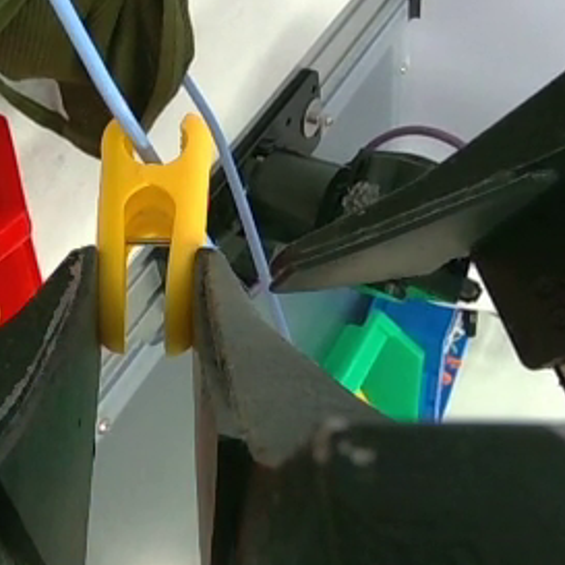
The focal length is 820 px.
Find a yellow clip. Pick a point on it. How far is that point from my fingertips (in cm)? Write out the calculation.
Where the fingertips would meet: at (154, 264), depth: about 14.9 cm
Yellow clip: at (152, 203), depth: about 16.1 cm
Ahead = object depth - fingertip depth = 16.1 - 14.9 = 1.2 cm
Right of the fingertips: about -0.1 cm
Down from the fingertips: about -1.1 cm
Straight-line distance = sqrt(ahead^2 + right^2 + down^2) = sqrt(1.2^2 + (-0.1)^2 + (-1.1)^2) = 1.6 cm
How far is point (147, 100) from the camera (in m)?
0.29
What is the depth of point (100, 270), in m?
0.13
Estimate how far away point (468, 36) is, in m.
0.73
